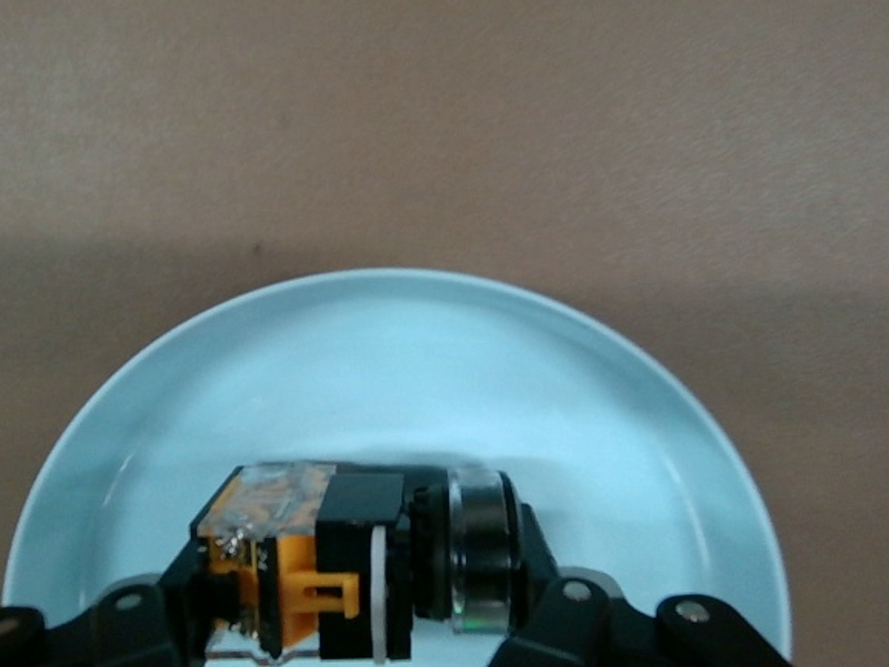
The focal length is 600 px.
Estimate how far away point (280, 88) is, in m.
0.146
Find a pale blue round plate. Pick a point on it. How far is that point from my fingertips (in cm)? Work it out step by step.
Where the fingertips would meet: pixel (373, 530), depth ~ 16.4 cm
Pale blue round plate: pixel (369, 366), depth ~ 15.0 cm
Forward = object depth - fingertip depth = 15.0 - 16.4 = -1.4 cm
Right of the fingertips ~ 0.0 cm
Down from the fingertips ~ -4.7 cm
Distance = sqrt(forward**2 + right**2 + down**2) = sqrt((-1.4)**2 + 0.0**2 + (-4.7)**2) = 4.9 cm
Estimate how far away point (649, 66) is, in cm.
14.3
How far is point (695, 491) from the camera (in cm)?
14.8
